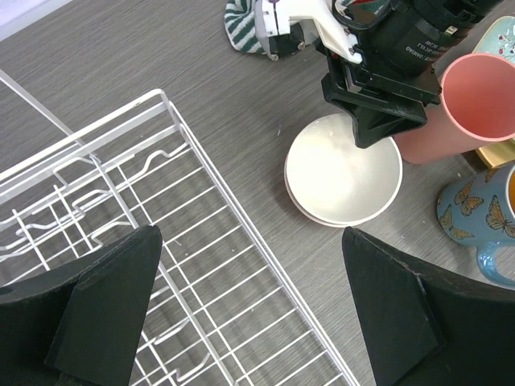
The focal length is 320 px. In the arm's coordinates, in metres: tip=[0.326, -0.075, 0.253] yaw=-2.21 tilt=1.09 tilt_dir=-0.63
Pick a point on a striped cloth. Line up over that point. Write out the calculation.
Striped cloth: pixel (238, 18)
Where the gripper would land: (253, 252)
Gap right in the picture ≈ -0.021 m
Gap up in the picture ≈ 0.298 m
Picture right, in the arm's axes = (cos(yaw), sin(yaw)) = (cos(-2.21), sin(-2.21)) = (-0.597, -0.803)
Picture up, in the arm's axes = (-sin(yaw), cos(yaw)) = (0.803, -0.597)
Move = gap right × picture right + gap up × picture up = -0.021 × (-0.597, -0.803) + 0.298 × (0.803, -0.597) = (0.252, -0.161) m
New position = tip + move = (0.326, -0.075) + (0.252, -0.161) = (0.578, -0.236) m
Distance to move = √(0.252² + (-0.161)²) = 0.299 m
Lined up before the move (within 0.02 m)? 0.299 ≥ 0.02, so no
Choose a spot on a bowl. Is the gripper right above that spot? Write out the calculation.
Bowl: pixel (342, 184)
Where the gripper would land: (253, 252)
Gap right in the picture ≈ 0.104 m
Gap up in the picture ≈ 0.077 m
Picture right, in the arm's axes = (cos(yaw), sin(yaw)) = (cos(-2.21), sin(-2.21)) = (-0.597, -0.803)
Picture up, in the arm's axes = (-sin(yaw), cos(yaw)) = (0.803, -0.597)
Move = gap right × picture right + gap up × picture up = 0.104 × (-0.597, -0.803) + 0.077 × (0.803, -0.597) = (0.000, -0.129) m
New position = tip + move = (0.326, -0.075) + (0.000, -0.129) = (0.326, -0.204) m
Distance to move = √(0.000² + (-0.129)²) = 0.129 m
Lined up (within 0.02 m)? 0.129 ≥ 0.02, so no
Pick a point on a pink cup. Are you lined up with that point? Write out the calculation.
Pink cup: pixel (475, 116)
Where the gripper would land: (253, 252)
Gap right in the picture ≈ 0.237 m
Gap up in the picture ≈ 0.140 m
Picture right, in the arm's axes = (cos(yaw), sin(yaw)) = (cos(-2.21), sin(-2.21)) = (-0.597, -0.803)
Picture up, in the arm's axes = (-sin(yaw), cos(yaw)) = (0.803, -0.597)
Move = gap right × picture right + gap up × picture up = 0.237 × (-0.597, -0.803) + 0.140 × (0.803, -0.597) = (-0.029, -0.274) m
New position = tip + move = (0.326, -0.075) + (-0.029, -0.274) = (0.297, -0.349) m
Distance to move = √((-0.029)² + (-0.274)²) = 0.276 m
Lined up (within 0.02 m)? 0.276 ≥ 0.02, so no
